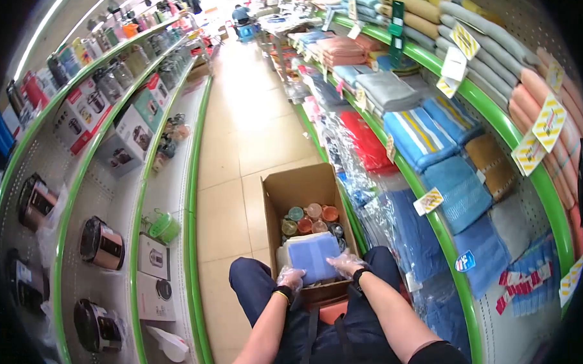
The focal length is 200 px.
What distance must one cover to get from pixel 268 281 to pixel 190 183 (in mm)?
1158

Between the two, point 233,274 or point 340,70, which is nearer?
point 233,274

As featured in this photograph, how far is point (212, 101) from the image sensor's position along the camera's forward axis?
2.441 metres

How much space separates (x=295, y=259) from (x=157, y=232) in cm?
97.3

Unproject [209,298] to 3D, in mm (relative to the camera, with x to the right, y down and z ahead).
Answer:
(-502, 718, 998)

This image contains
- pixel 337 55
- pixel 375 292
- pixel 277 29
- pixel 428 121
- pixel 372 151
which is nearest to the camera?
pixel 375 292

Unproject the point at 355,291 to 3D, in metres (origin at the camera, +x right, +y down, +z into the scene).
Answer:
(0.187, 0.319, 0.495)

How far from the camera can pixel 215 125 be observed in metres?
2.097

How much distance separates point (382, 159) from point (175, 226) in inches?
46.86

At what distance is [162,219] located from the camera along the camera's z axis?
3.428 feet

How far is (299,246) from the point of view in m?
0.728

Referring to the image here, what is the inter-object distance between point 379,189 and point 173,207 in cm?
129.7

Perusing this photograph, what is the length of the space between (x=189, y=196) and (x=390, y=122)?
1.366 meters

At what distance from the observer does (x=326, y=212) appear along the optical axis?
1129 millimetres

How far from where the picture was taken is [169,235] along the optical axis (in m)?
1.038

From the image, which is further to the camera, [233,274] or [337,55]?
[337,55]

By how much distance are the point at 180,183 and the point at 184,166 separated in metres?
0.184

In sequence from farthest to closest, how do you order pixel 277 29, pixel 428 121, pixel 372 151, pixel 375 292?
pixel 277 29 > pixel 372 151 > pixel 428 121 > pixel 375 292

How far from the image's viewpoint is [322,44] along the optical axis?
759 mm

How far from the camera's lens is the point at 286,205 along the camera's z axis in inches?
44.39

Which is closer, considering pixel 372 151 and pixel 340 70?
pixel 340 70

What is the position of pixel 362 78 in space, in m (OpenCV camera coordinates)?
(0.249, -0.367, 0.602)

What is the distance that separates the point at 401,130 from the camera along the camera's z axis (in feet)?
1.552
